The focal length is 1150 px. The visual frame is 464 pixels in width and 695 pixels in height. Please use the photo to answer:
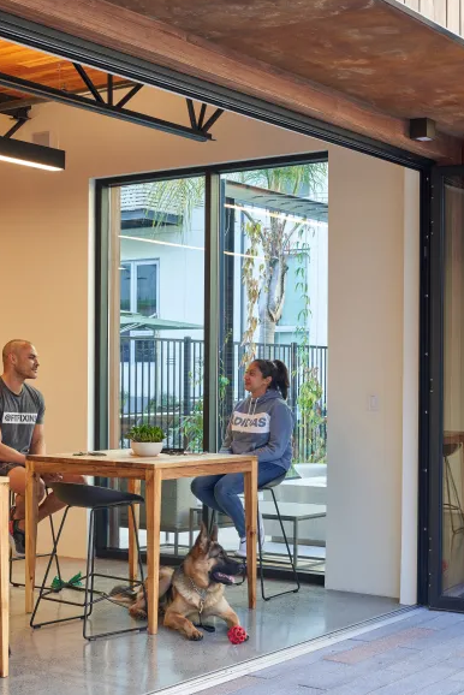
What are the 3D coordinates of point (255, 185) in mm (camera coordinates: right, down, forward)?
(168, -1156, 8182)

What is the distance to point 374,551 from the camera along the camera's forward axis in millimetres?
7315

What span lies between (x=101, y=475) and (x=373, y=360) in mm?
1983

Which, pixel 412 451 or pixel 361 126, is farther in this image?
pixel 412 451

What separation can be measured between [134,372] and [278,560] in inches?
73.3

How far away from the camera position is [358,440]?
7.41m

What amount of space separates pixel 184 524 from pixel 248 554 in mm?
1508

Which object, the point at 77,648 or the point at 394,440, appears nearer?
the point at 77,648

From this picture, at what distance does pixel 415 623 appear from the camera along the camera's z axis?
6587mm

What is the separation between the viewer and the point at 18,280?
9.22 metres

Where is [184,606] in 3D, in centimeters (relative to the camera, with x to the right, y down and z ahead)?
(-26, 140, 623)

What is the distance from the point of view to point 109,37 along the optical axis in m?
4.32

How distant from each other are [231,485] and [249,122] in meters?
2.54

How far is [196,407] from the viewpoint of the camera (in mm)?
8419

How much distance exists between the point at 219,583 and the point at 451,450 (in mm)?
1723

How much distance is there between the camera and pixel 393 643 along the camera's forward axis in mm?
6065

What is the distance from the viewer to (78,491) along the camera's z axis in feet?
20.5

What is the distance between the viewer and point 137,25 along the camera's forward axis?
174 inches

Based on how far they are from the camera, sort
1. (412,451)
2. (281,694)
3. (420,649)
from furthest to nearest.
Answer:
(412,451) → (420,649) → (281,694)

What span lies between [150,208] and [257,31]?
13.5 feet

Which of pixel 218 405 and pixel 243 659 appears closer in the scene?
pixel 243 659

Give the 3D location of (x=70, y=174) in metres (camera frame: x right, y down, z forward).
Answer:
(-1.27, -1.35, 8.94)

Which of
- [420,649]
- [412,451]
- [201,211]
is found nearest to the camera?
[420,649]
